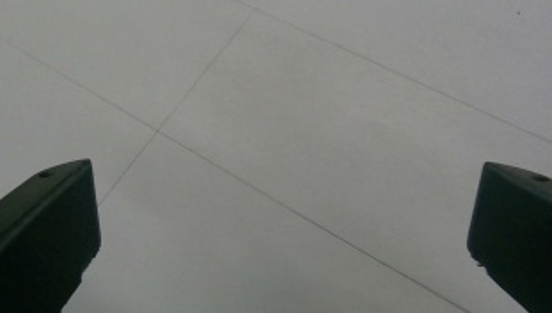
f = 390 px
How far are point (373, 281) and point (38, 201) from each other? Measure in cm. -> Roughly 13.8 centimeters.
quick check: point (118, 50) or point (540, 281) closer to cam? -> Point (540, 281).
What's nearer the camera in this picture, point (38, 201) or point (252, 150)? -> Point (38, 201).
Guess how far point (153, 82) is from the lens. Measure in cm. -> Roughly 20.3 centimeters.
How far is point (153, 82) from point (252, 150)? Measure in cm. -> Roughly 6.7 centimeters.
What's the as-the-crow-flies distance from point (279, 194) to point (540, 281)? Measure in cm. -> Roughly 11.6 centimeters.
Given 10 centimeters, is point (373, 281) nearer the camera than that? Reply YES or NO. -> NO.
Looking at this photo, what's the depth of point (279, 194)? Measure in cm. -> Roughly 18.1 centimeters.
